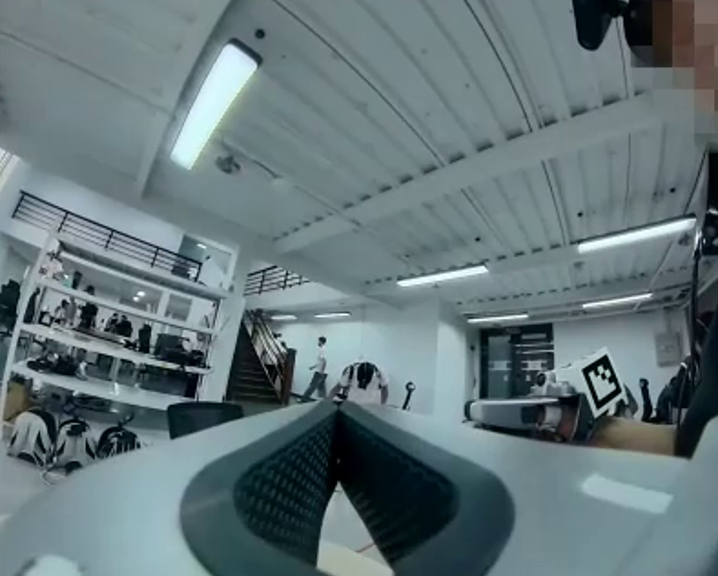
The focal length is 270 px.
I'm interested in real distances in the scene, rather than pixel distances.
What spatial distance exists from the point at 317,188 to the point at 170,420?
224.9 cm

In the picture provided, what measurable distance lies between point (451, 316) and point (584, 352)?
2860mm

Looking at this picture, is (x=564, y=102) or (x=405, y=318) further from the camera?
(x=405, y=318)

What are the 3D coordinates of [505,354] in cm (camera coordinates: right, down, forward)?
(291.6, 134.4, 516.5)

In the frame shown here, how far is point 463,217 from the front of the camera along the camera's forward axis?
2.776 meters

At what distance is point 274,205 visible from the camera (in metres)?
2.890

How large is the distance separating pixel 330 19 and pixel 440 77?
711 millimetres

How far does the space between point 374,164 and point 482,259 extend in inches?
90.49

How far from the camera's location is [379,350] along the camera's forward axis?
16.789 ft

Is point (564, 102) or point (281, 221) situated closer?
point (564, 102)

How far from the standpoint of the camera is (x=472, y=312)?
5.284 m

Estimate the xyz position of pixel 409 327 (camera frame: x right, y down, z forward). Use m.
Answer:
(0.912, 0.717, 4.989)

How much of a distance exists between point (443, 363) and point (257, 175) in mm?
4215

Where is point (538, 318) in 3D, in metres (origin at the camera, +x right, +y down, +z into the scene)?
(3.548, 0.634, 5.009)

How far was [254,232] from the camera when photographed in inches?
139.84

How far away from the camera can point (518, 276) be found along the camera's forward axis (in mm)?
4108

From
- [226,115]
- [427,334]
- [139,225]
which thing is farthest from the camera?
[139,225]

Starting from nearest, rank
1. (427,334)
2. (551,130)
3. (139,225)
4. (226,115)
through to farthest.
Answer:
(551,130), (226,115), (427,334), (139,225)

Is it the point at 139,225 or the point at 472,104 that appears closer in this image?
the point at 472,104

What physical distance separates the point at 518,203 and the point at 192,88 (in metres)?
2.921

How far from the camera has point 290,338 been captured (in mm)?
6094

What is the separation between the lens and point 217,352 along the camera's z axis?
299.8 cm

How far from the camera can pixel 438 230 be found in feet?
10.147
